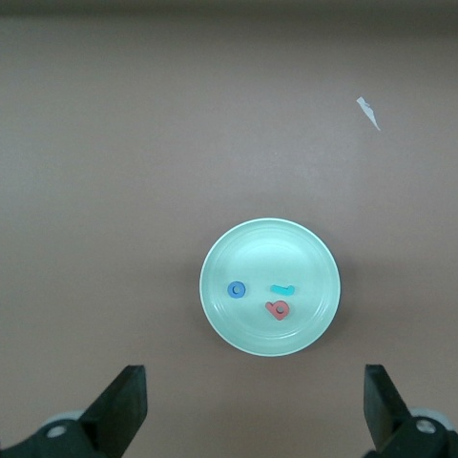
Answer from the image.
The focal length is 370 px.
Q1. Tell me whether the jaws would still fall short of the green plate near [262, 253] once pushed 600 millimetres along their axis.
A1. No.

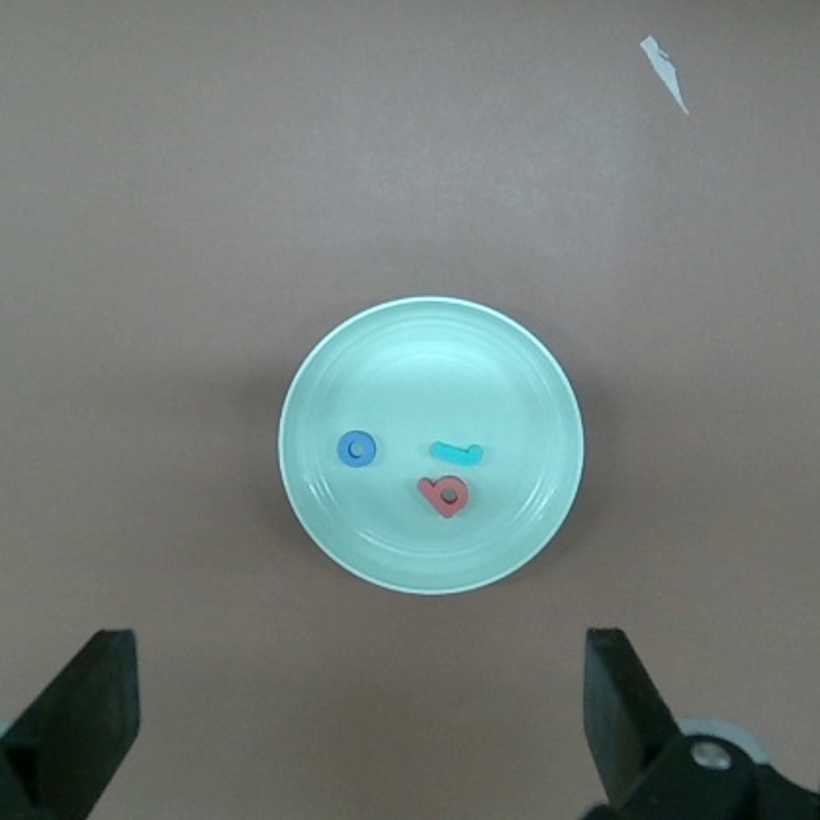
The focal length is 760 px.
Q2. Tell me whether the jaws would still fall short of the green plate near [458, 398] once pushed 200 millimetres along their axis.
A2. Yes.

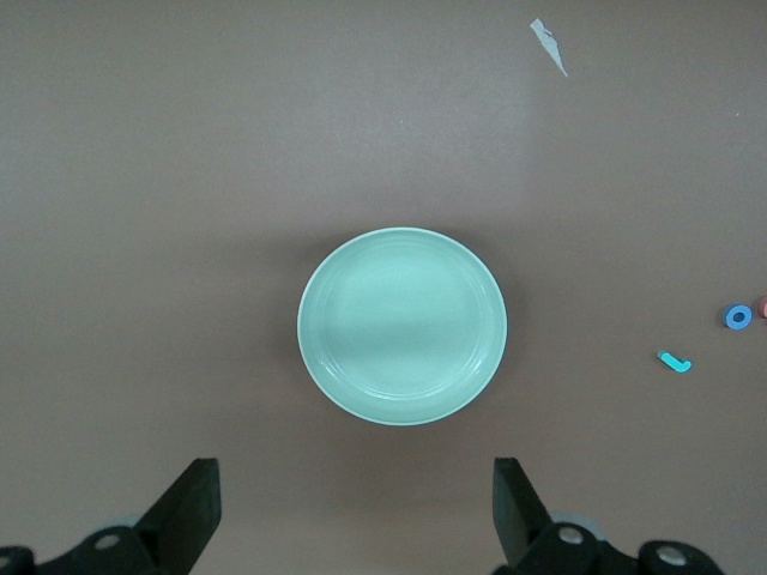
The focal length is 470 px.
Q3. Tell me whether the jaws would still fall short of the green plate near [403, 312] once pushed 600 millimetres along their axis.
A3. No.

